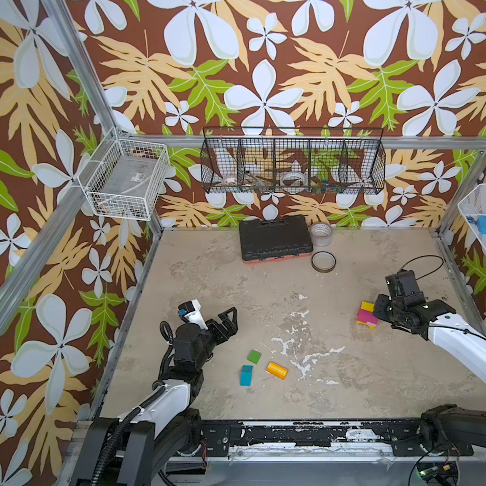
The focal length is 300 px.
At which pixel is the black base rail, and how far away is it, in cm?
(406, 438), 75.4 cm
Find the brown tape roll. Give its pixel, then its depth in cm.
(323, 262), 111.3 cm
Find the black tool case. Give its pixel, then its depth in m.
(260, 241), 1.137 m
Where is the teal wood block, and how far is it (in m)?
(246, 371), 0.866 m
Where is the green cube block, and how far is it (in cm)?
(254, 356), 89.5 cm
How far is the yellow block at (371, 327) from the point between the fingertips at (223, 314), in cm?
46.1
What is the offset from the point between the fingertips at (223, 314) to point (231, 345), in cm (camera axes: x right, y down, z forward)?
1.7, 10.7, 4.5
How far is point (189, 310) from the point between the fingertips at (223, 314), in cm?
13.2
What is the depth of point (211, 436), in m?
0.756
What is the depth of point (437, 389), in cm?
83.7
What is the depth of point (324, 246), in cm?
118.0
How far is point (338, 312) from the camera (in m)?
0.992
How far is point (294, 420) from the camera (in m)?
0.797
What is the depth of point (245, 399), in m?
0.825
